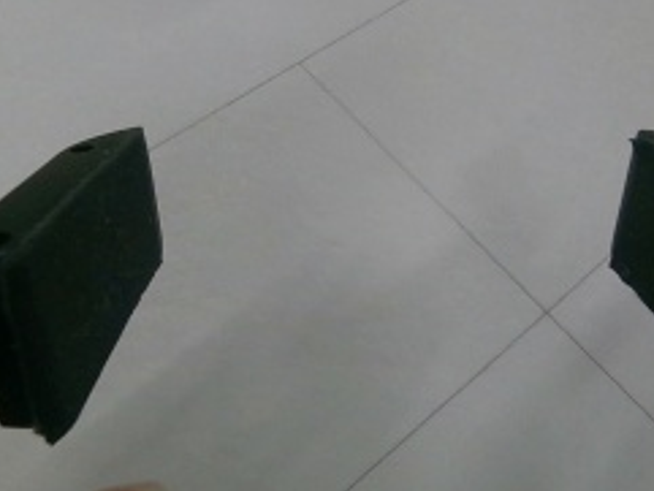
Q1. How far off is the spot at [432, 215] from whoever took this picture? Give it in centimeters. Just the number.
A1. 14.2

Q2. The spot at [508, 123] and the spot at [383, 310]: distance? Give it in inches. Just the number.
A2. 2.5

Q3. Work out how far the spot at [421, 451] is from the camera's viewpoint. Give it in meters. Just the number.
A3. 0.119

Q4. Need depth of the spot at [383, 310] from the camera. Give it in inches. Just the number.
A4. 5.2

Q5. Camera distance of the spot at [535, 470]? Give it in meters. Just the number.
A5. 0.118

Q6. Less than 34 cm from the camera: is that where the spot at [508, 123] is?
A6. Yes.

